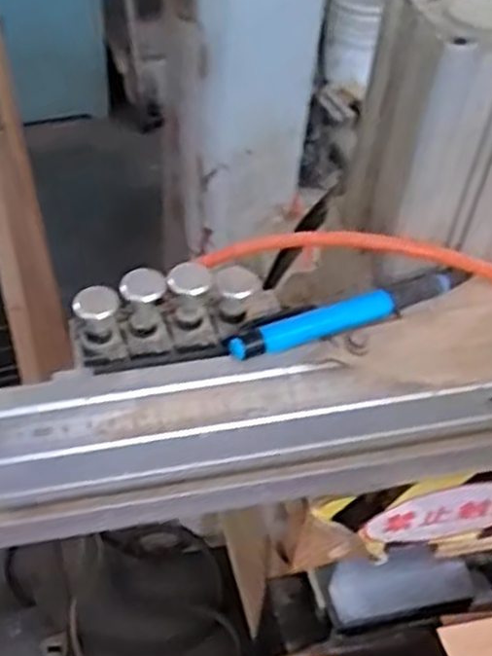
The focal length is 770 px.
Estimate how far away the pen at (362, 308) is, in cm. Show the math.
Edge pixels: (227, 351), (467, 277)
Physical size parallel to the image plane ≈ 11.6 cm
Apparent size = √((467 − 227)² + (351 − 277)²) = 251 px
Distance = focal length × physical size / apparent size = 770 × 11.6 / 251 = 35.6 cm
